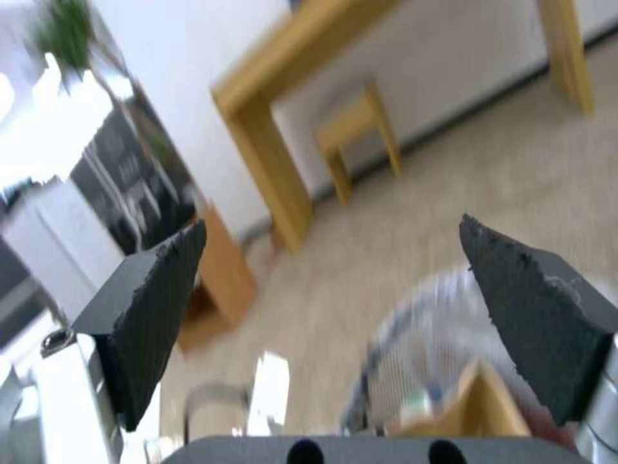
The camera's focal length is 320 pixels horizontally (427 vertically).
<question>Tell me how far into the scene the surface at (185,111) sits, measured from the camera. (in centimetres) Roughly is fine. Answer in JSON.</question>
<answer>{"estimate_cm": 212}</answer>
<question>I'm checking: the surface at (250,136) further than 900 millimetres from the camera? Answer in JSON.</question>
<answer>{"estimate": true}</answer>
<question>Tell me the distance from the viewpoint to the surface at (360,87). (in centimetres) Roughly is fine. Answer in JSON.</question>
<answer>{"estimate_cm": 175}</answer>
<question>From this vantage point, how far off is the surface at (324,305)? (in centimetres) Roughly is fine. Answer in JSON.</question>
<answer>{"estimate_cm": 129}</answer>
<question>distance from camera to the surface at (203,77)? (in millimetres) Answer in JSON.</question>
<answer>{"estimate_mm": 1981}</answer>
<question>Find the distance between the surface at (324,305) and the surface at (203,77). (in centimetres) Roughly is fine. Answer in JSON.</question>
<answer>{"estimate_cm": 139}</answer>
